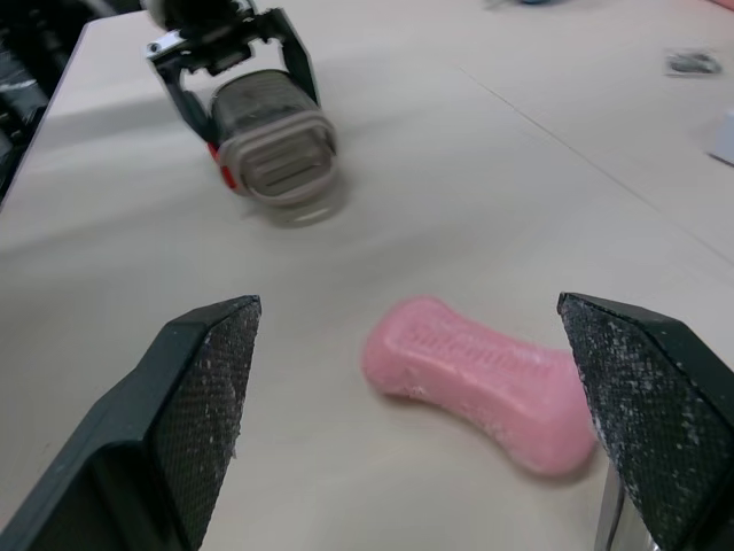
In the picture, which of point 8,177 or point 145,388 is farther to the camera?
point 8,177

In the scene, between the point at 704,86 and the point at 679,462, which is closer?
the point at 679,462

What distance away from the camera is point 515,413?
5.74 inches

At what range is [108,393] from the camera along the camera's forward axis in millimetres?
63

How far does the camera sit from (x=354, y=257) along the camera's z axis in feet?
0.782

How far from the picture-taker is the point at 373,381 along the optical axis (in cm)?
17.6

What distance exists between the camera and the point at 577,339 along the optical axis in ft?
0.314

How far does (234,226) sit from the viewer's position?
27.1 cm

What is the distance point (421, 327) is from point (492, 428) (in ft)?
0.150

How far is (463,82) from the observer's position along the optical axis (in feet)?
1.330

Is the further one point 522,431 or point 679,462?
point 522,431

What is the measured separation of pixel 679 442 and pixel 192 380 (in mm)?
72

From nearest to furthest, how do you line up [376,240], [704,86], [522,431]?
[522,431], [376,240], [704,86]

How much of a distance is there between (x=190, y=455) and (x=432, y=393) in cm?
11.1

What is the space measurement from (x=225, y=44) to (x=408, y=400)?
0.246m

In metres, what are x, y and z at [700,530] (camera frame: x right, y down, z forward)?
(0.046, 0.035, 0.062)

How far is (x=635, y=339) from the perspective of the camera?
2.89 inches

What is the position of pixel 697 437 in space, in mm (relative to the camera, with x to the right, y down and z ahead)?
(45, 22, 61)

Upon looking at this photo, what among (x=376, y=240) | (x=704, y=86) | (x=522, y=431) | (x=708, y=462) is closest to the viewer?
(x=708, y=462)

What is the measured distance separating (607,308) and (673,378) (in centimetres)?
2.2

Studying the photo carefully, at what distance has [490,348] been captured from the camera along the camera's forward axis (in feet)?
0.552

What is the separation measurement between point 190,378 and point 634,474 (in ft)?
0.243

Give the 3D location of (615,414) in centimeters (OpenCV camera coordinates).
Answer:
(4.5, 2.5, 8.1)
